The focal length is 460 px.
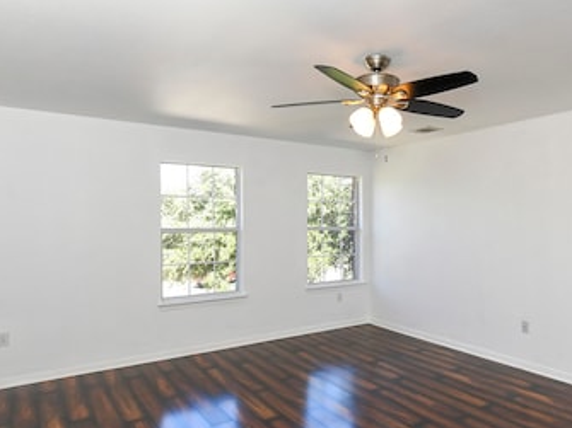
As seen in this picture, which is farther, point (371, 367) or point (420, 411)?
point (371, 367)

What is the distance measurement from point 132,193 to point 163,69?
2081 mm

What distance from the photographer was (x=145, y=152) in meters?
5.09

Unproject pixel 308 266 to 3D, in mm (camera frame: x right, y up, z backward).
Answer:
(332, -692, -6046)

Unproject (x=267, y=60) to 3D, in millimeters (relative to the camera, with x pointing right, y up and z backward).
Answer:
(-88, 938, -2929)

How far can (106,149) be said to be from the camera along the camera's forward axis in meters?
4.93

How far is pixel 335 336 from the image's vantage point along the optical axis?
225 inches

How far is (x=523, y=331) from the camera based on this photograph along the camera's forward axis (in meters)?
4.23

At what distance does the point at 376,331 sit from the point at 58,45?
15.1 ft

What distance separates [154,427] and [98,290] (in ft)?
6.10

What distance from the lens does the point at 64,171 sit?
15.6 ft

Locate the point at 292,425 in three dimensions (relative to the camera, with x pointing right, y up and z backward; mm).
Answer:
(71, -1500, -3282)

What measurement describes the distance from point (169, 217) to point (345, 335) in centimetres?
253

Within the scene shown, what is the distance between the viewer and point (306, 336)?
5769mm

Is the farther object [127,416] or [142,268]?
[142,268]

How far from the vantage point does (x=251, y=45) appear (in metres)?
2.70

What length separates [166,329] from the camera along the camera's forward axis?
5.17 metres

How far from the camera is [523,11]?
2.07 m

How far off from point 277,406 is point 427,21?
9.62ft

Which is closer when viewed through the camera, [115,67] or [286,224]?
[115,67]

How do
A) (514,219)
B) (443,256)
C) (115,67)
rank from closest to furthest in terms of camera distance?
(115,67) < (514,219) < (443,256)

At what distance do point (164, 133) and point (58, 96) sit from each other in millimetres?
1210

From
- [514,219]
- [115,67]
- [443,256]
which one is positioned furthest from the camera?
[443,256]
